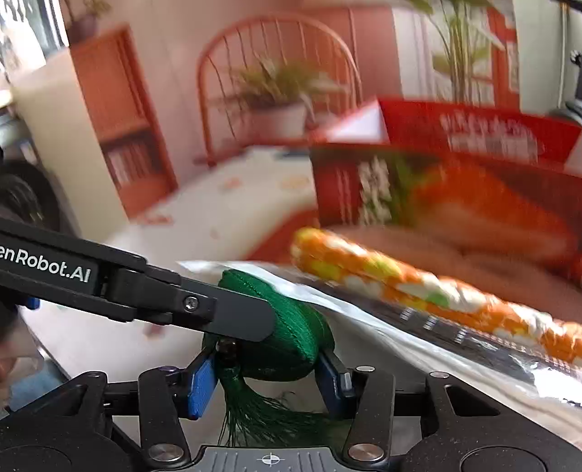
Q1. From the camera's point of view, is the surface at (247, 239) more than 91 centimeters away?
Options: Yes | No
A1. No

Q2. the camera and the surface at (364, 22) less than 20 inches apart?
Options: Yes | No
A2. No

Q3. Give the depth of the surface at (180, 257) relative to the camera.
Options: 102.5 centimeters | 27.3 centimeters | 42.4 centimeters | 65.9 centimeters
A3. 42.4 centimeters

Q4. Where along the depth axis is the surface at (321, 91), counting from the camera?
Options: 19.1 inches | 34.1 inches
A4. 34.1 inches

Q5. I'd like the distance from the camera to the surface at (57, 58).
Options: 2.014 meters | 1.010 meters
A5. 1.010 meters

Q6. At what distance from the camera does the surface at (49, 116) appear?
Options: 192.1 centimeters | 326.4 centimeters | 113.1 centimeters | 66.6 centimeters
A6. 113.1 centimeters

